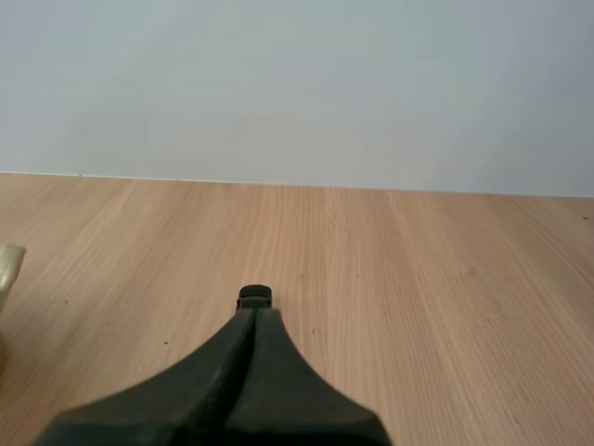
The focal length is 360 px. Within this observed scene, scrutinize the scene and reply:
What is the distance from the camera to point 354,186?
489 millimetres

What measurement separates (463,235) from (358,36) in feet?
0.81

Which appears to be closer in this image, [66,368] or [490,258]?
[66,368]

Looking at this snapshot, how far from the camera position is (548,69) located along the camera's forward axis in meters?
0.40

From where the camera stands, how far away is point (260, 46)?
0.40 meters

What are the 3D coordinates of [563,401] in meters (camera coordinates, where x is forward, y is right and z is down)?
(0.239, 0.178, 0.118)

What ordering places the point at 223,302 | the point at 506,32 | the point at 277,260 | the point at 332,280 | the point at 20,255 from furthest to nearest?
the point at 506,32 > the point at 277,260 > the point at 332,280 > the point at 223,302 > the point at 20,255

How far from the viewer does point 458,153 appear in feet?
1.51

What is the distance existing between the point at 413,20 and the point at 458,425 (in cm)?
37.7

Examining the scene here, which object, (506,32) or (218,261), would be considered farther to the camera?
(506,32)

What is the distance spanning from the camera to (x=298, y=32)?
1.273 ft

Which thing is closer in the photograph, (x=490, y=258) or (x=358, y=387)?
(x=358, y=387)

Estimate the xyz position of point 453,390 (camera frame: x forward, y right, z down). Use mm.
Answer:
(244, 105, 112)

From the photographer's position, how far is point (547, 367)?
0.26 meters

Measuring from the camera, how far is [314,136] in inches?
17.82

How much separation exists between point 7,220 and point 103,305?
8.10 inches

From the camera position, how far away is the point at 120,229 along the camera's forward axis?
39.3 centimetres

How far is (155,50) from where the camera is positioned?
40.2 cm

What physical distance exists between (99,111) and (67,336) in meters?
0.29

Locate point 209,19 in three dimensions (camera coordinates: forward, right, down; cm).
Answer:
(38.3, -9.7, -22.2)

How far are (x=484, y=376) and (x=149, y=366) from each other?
0.778 feet

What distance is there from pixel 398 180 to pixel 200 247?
27.4cm

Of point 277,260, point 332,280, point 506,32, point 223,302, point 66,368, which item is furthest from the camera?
point 506,32
